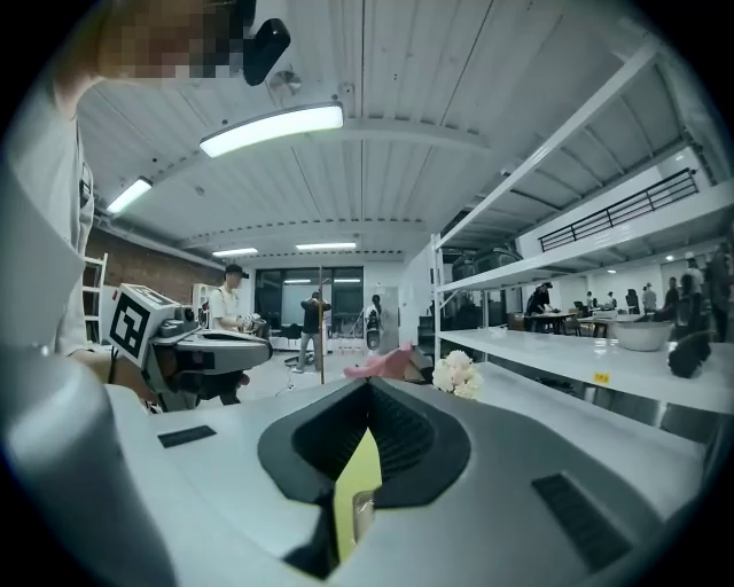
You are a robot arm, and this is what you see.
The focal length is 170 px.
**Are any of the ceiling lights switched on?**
Yes, they are on.

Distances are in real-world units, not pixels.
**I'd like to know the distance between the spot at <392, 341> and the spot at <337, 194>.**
361 centimeters.

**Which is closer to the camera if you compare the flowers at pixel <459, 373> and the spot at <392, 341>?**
The flowers at pixel <459, 373>.

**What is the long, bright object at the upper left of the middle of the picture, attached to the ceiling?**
A ceiling light

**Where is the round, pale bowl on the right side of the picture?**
The bowl is on a white shelf.

